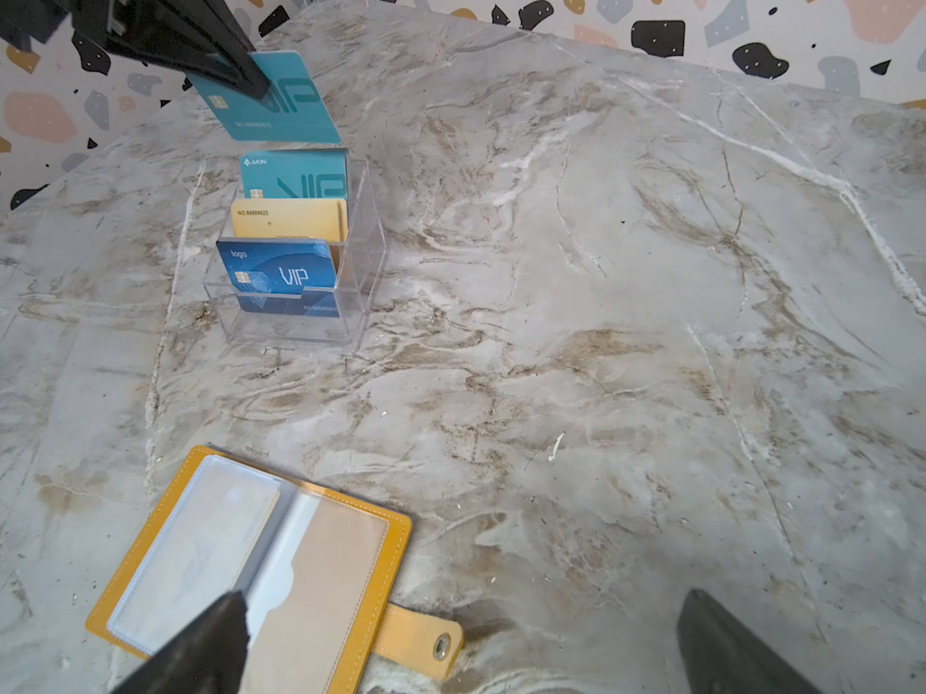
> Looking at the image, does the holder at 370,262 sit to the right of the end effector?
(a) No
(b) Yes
a
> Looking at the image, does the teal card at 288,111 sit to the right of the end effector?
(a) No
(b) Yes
a
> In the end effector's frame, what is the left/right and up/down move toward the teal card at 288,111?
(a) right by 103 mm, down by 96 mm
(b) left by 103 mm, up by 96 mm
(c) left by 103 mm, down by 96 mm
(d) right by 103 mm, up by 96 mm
b
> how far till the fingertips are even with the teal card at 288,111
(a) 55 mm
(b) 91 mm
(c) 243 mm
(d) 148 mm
c
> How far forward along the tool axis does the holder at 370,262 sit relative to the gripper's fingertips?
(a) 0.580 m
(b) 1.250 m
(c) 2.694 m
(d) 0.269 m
d
